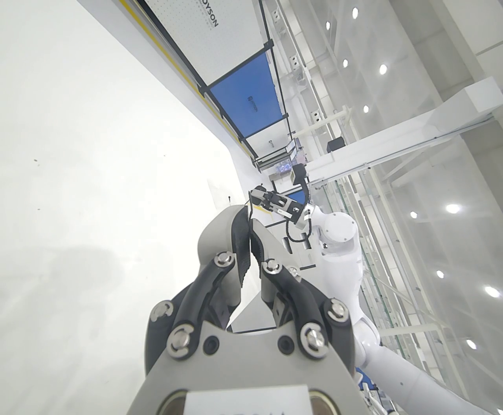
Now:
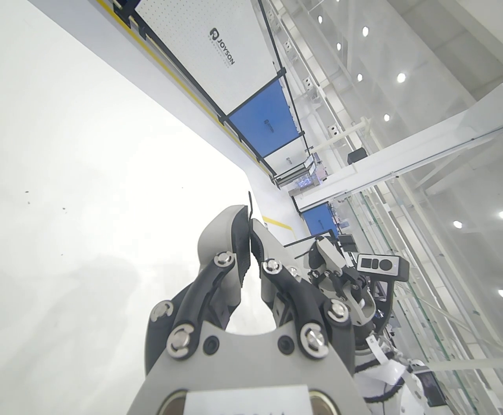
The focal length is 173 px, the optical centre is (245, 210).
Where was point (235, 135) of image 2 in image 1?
[216, 110]
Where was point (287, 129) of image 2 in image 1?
[271, 109]
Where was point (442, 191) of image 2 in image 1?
[404, 183]
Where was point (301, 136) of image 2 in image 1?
[285, 119]
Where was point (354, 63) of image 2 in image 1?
[341, 47]
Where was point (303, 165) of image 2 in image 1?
[285, 149]
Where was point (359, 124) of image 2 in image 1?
[340, 113]
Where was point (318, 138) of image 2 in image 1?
[301, 122]
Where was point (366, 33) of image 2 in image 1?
[355, 15]
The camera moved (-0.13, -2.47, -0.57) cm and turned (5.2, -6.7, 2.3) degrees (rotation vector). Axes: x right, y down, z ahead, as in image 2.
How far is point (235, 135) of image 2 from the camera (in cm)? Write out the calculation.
Match in image 1: (216, 110)
Lens distortion: small
With the camera's turn undone = (216, 110) rotated by (-5.2, 6.7, -2.3) degrees = (234, 132)
Disparity in y = 132 - 135 = -3 px, too small to triangulate
Depth ~ 262.1 cm
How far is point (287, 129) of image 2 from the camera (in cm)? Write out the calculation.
Match in image 1: (271, 109)
Lens distortion: small
With the camera's turn undone = (271, 109) rotated by (-5.2, 6.7, -2.3) degrees = (287, 126)
Disparity in y = 126 - 129 = -3 px, too small to triangulate
Depth ~ 255.0 cm
